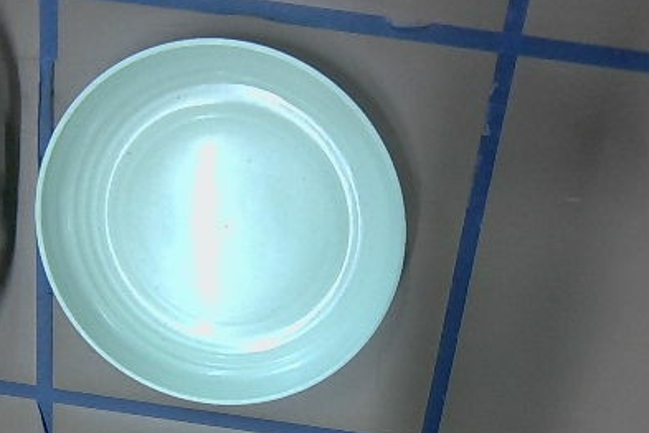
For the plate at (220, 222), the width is 19.4 cm.
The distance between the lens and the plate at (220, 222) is 42.2 cm.
